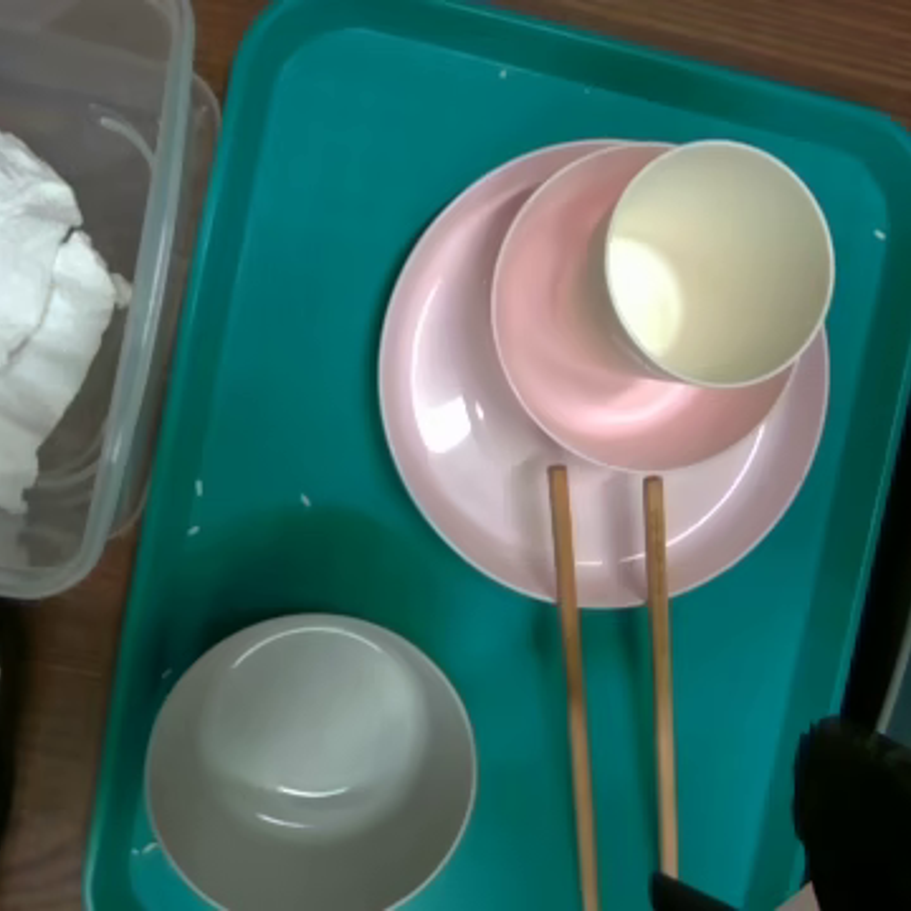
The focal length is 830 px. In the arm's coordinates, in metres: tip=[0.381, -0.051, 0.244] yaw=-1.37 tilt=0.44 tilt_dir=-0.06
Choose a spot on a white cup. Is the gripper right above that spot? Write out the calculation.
White cup: at (717, 244)
Where the gripper would land: (330, 519)
Gap right in the picture ≈ 0.134 m
Gap up in the picture ≈ 0.105 m
Picture right, in the arm's axes = (cos(yaw), sin(yaw)) = (cos(-1.37), sin(-1.37)) = (0.199, -0.980)
Picture up, in the arm's axes = (-sin(yaw), cos(yaw)) = (0.980, 0.199)
Move = gap right * picture right + gap up * picture up = 0.134 * (0.199, -0.980) + 0.105 * (0.980, 0.199) = (0.130, -0.110) m
New position = tip + move = (0.381, -0.051) + (0.130, -0.110) = (0.511, -0.161) m
Distance to move = sqrt(0.130^2 + (-0.110)^2) = 0.170 m
Lined up (within 0.02 m)? 0.170 >= 0.02, so no
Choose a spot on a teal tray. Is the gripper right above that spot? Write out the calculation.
Teal tray: at (396, 92)
Where the gripper would land: (330, 519)
Gap right in the picture ≈ 0.024 m
Gap up in the picture ≈ 0.175 m
Picture right, in the arm's axes = (cos(yaw), sin(yaw)) = (cos(-1.37), sin(-1.37)) = (0.199, -0.980)
Picture up, in the arm's axes = (-sin(yaw), cos(yaw)) = (0.980, 0.199)
Move = gap right * picture right + gap up * picture up = 0.024 * (0.199, -0.980) + 0.175 * (0.980, 0.199) = (0.176, 0.011) m
New position = tip + move = (0.381, -0.051) + (0.176, 0.011) = (0.557, -0.040) m
Distance to move = sqrt(0.176^2 + 0.011^2) = 0.176 m
Lined up (within 0.02 m)? 0.176 >= 0.02, so no
